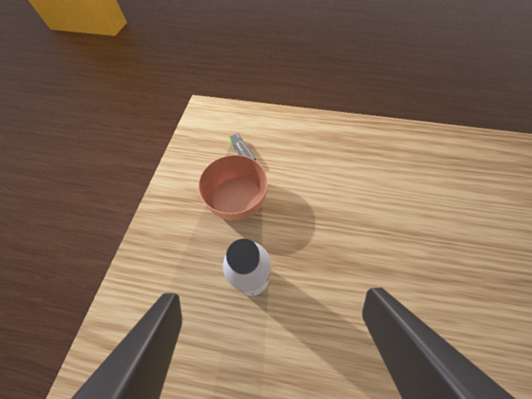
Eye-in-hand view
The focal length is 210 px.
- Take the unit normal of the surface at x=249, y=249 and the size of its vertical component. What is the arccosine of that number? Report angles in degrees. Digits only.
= 0
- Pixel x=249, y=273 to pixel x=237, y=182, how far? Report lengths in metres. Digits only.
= 0.228
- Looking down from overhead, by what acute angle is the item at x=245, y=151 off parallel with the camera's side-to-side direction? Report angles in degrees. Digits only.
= 60
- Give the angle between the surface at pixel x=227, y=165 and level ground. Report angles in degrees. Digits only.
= 83
